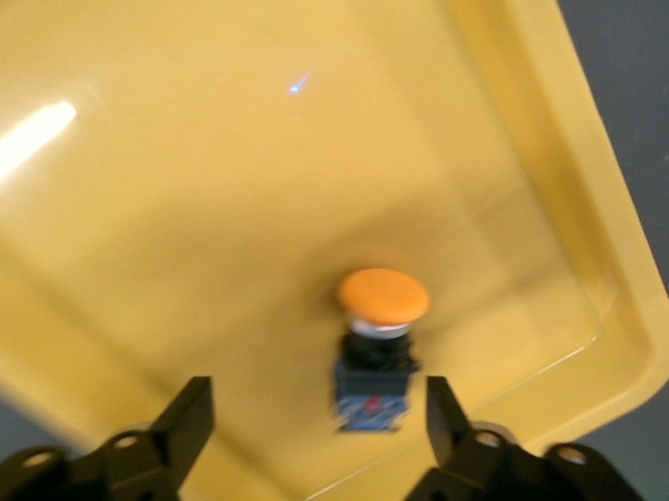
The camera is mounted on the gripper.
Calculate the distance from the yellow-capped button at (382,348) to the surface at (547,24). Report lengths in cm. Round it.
14

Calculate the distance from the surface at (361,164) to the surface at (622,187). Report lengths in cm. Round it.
11

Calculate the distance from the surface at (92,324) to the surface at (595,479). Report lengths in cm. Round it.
20

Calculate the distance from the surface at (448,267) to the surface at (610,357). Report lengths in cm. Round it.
11

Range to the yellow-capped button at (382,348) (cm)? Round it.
18

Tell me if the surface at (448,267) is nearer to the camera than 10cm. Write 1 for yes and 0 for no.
0

